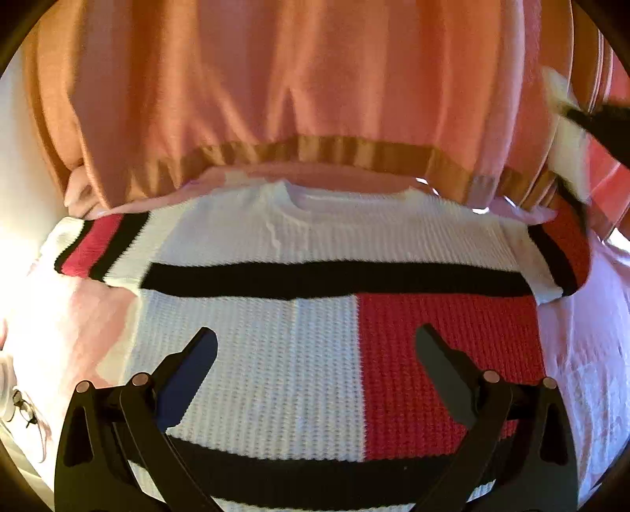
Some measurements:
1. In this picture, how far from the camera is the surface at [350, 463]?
About 13 centimetres.
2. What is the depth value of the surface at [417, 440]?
About 14 centimetres.
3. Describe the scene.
A knitted sweater in white, black and red blocks is spread out on pink fabric, with its sleeves out to the sides. Behind it hangs shiny orange-pink cloth with a gold-brown band along its lower edge. Dark gripper jaws reach in from the bottom of the view.
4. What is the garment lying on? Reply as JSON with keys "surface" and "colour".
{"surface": "fabric", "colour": "pink"}
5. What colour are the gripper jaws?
Black or dark grey
